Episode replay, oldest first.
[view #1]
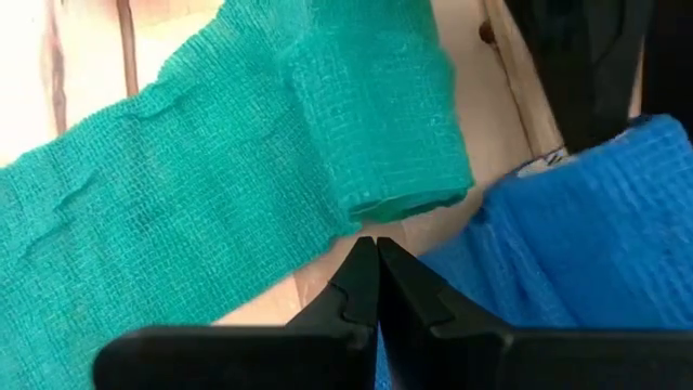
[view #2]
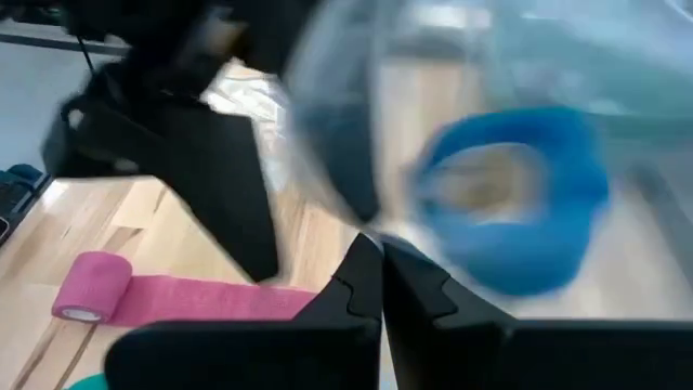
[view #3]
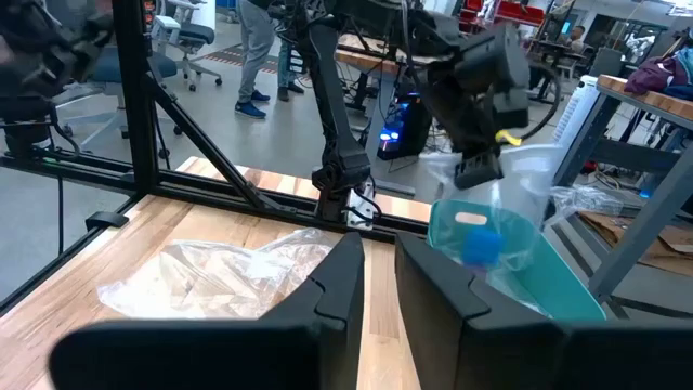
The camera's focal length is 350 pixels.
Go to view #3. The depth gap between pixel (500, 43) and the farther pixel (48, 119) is 26.8 cm.
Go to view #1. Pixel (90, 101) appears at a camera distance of 14.4 cm.
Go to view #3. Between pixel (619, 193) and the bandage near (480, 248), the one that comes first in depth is the bandage near (480, 248).
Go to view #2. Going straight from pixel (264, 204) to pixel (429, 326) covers 7.8 cm.
